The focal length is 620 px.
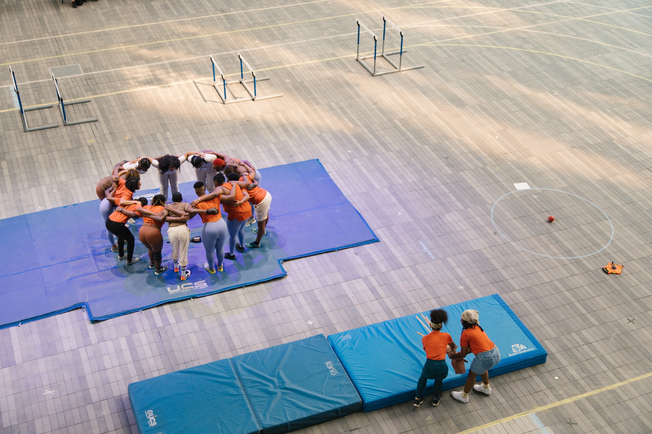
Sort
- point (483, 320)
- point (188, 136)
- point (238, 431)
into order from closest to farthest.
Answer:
1. point (238, 431)
2. point (483, 320)
3. point (188, 136)

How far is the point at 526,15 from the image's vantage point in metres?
17.5

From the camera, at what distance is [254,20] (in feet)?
55.1

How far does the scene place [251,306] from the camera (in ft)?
29.7

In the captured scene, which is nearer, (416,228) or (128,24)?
(416,228)

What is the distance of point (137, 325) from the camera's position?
8.67 metres

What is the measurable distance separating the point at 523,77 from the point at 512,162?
3.69 meters

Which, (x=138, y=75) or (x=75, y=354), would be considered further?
(x=138, y=75)

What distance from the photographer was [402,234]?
1045 cm

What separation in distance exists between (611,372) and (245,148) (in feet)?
24.7

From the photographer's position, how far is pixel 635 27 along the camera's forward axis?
1720 cm

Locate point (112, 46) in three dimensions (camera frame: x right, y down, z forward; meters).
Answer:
(-5.30, -4.23, 15.38)

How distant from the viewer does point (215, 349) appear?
27.5 ft

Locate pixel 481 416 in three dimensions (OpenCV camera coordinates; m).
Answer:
(1.93, 2.47, 7.68)

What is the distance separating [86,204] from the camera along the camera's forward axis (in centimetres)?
1059

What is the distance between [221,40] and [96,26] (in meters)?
3.42

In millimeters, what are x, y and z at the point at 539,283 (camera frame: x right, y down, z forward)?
(3315, 1037, 9594)

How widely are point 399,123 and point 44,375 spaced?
839cm

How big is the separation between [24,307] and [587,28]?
15.5 metres

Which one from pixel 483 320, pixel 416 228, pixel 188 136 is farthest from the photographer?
pixel 188 136

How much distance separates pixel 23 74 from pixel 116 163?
4661 millimetres

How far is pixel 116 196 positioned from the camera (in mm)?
9078

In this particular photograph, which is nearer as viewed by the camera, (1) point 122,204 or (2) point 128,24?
(1) point 122,204
